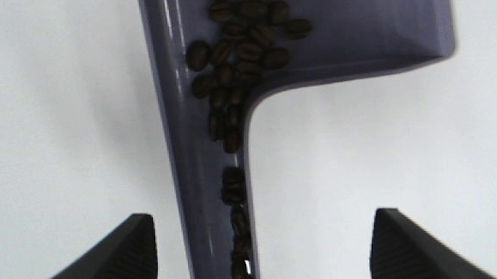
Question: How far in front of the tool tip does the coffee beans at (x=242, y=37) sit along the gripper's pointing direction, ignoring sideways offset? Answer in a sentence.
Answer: Along where the gripper points, the separation between its tips and the coffee beans at (x=242, y=37) is 9.5 cm.

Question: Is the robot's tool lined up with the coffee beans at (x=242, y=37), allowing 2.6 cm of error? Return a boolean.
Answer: false

